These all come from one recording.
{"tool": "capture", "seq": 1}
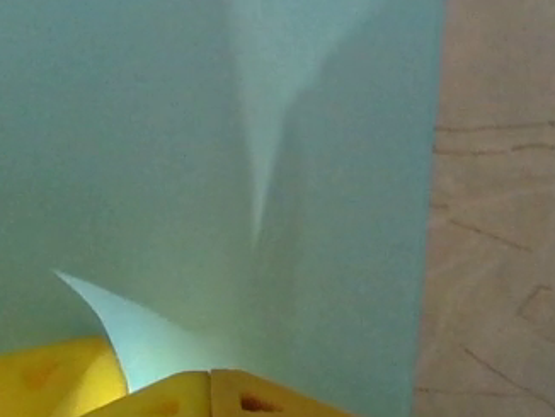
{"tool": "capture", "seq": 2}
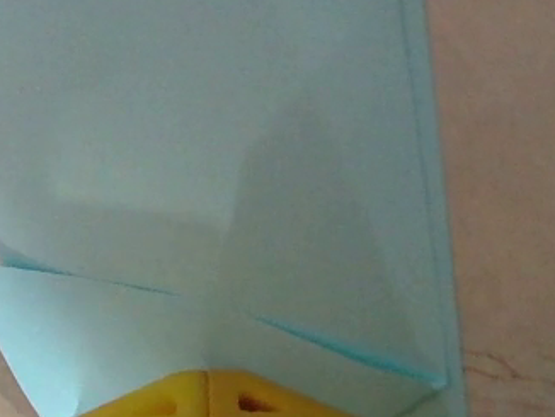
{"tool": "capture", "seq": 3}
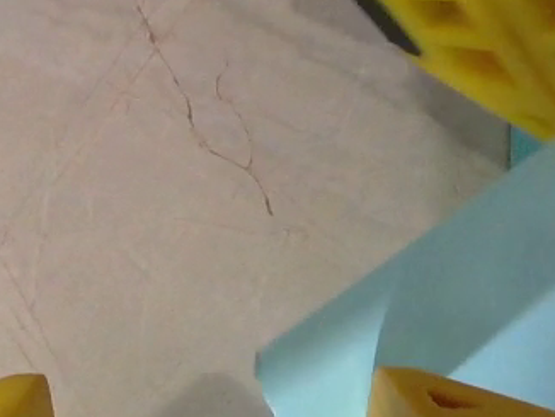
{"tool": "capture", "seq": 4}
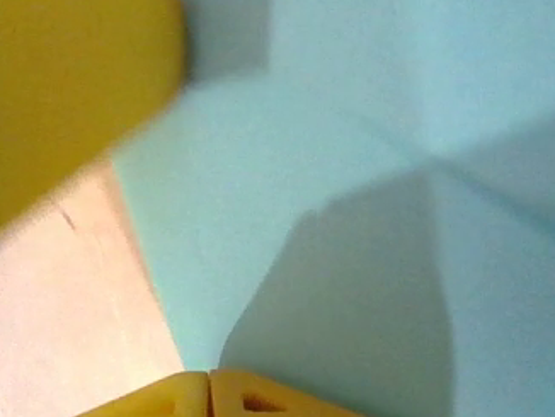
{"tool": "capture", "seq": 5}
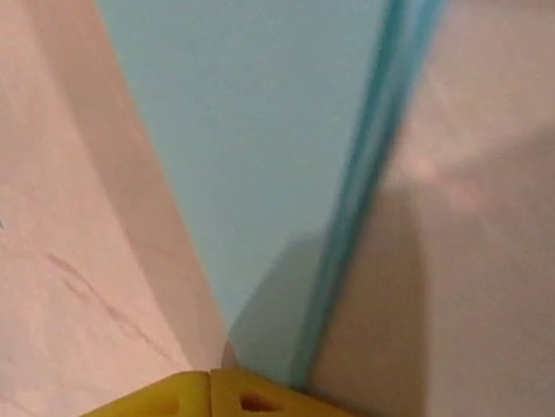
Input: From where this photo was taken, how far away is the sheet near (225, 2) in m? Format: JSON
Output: {"result_m": 0.076}
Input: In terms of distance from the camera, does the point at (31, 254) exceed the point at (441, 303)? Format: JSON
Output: {"result": true}
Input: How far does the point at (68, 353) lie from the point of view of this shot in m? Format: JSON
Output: {"result_m": 0.123}
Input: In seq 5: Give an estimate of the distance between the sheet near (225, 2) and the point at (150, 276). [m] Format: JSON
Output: {"result_m": 0.044}
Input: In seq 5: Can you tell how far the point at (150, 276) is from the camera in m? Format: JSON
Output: {"result_m": 0.100}
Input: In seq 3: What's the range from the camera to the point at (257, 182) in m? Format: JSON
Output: {"result_m": 0.151}
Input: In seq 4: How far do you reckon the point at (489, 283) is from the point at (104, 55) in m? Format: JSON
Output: {"result_m": 0.046}
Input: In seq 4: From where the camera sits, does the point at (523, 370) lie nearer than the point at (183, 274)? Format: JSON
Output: {"result": true}
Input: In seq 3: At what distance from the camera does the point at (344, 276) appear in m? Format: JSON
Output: {"result_m": 0.148}
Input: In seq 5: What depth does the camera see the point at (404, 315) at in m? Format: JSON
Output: {"result_m": 0.073}
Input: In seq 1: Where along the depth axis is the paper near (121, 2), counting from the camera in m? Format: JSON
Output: {"result_m": 0.078}
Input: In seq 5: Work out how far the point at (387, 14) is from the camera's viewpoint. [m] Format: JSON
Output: {"result_m": 0.064}
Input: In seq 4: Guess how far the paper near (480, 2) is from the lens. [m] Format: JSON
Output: {"result_m": 0.064}
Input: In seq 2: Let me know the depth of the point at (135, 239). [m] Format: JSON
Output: {"result_m": 0.096}
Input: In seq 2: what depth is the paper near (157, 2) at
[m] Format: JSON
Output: {"result_m": 0.073}
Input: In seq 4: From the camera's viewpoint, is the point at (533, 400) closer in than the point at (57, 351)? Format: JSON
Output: {"result": true}
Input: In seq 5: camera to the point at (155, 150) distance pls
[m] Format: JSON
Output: {"result_m": 0.092}
